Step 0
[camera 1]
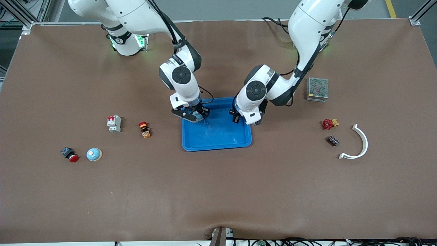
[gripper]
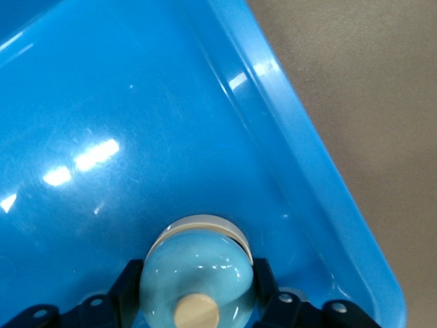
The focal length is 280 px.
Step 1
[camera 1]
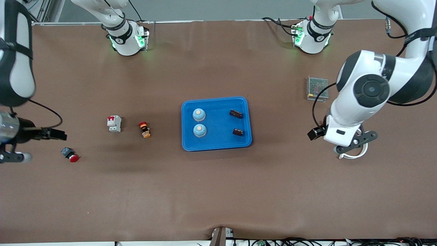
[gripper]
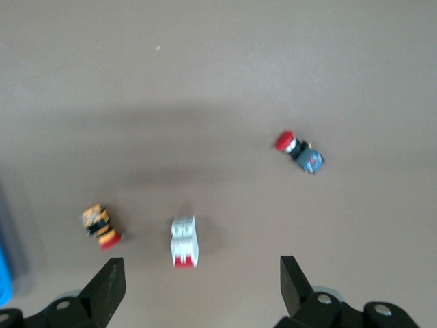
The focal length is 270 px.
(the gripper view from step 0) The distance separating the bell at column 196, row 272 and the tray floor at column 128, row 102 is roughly 9.5 cm.
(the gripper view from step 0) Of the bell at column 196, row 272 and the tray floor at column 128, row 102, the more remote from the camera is the tray floor.
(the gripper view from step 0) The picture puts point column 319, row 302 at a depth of 15.6 cm.
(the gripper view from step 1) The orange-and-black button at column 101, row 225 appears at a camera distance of 46.0 cm.
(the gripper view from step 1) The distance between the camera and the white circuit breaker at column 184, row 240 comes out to 44.3 cm.
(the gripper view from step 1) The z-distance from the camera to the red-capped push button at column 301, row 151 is 43.4 cm.
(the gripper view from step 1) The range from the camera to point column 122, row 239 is 49.8 cm.
